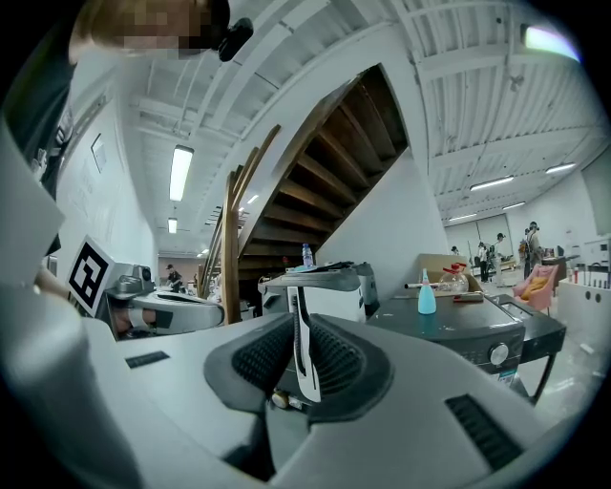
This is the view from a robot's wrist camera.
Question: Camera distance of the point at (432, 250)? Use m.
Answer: 1.403 m or so.

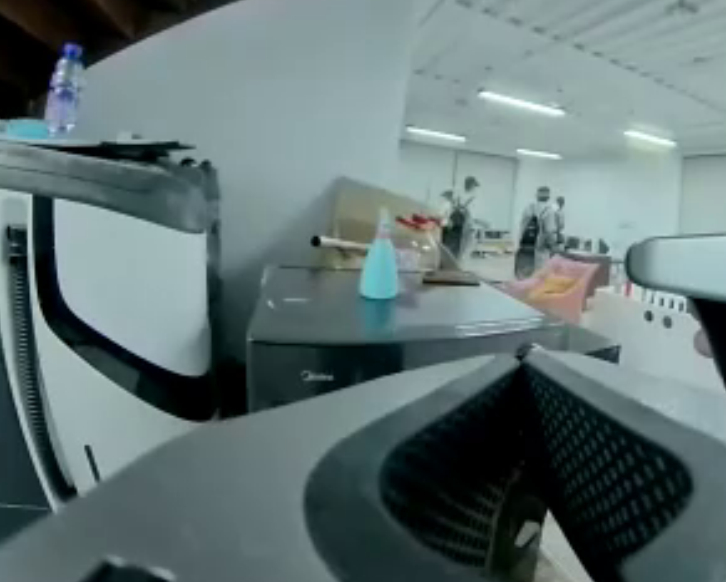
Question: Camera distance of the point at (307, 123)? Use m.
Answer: 1.894 m or so.

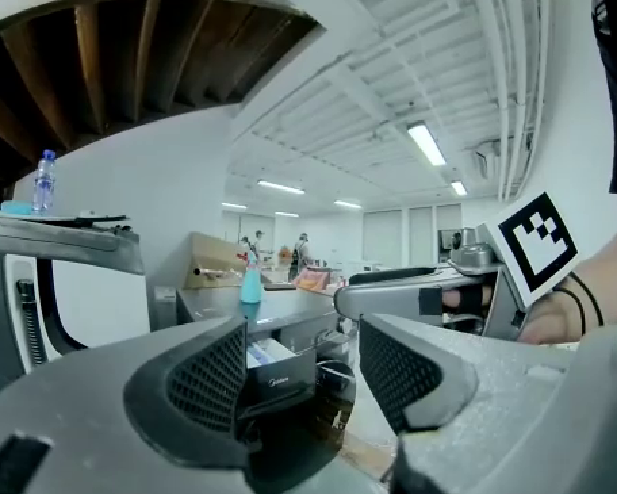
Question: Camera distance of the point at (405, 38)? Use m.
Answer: 0.975 m or so.

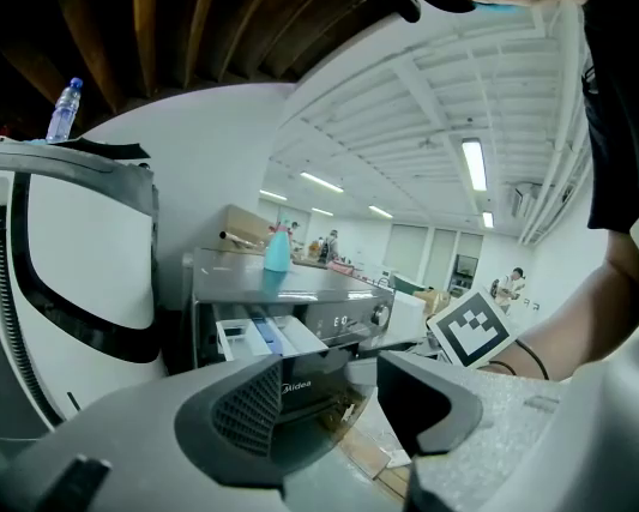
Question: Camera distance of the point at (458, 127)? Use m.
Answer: 1.503 m or so.

